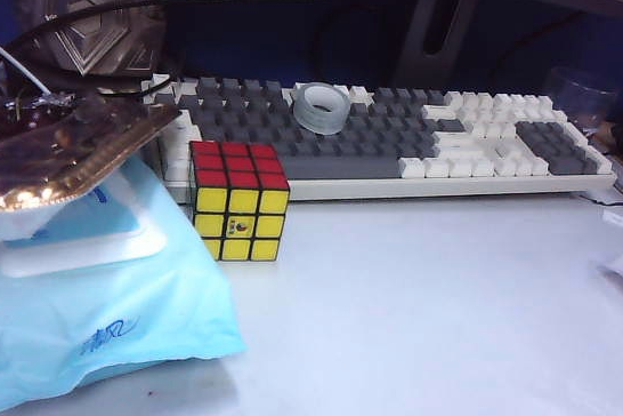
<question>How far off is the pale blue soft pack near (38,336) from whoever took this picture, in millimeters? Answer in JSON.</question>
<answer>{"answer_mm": 213}</answer>
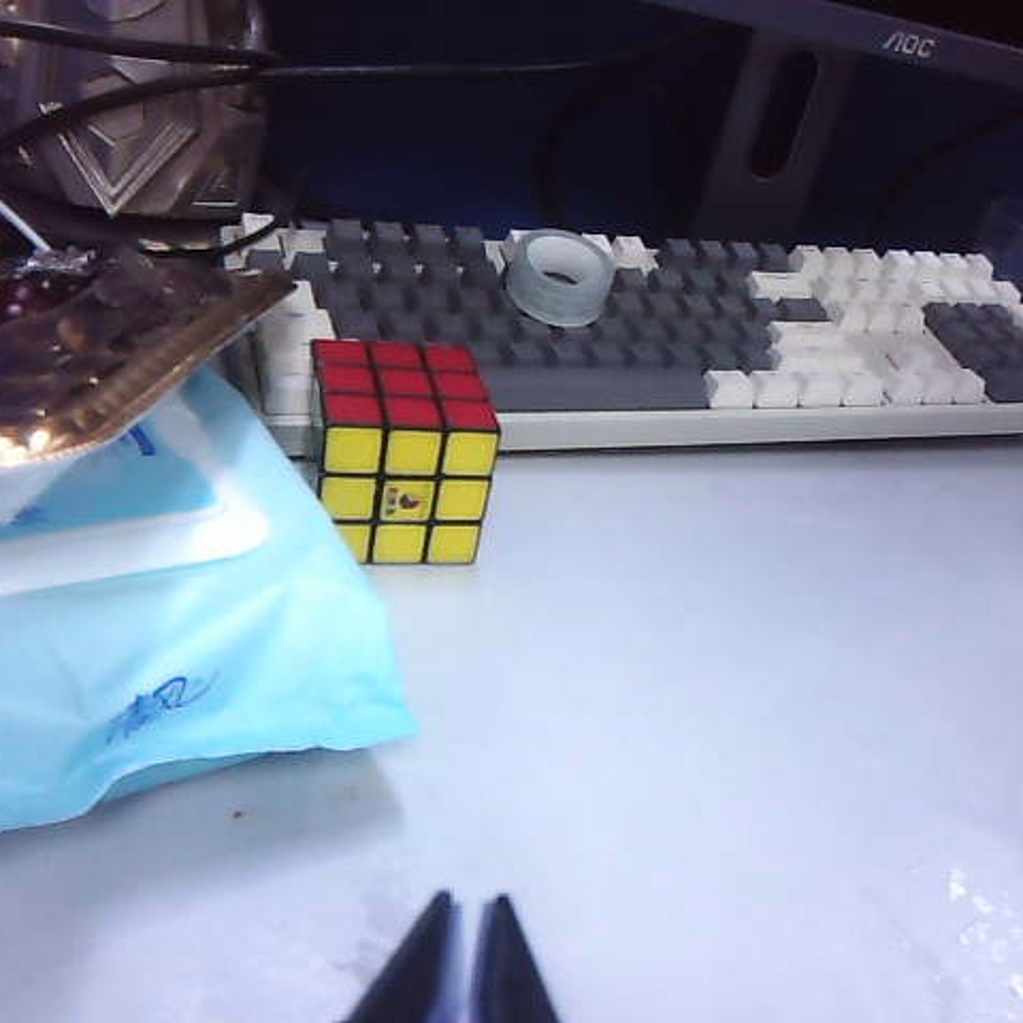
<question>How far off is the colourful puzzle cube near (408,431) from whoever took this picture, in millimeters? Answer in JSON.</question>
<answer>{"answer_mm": 295}</answer>
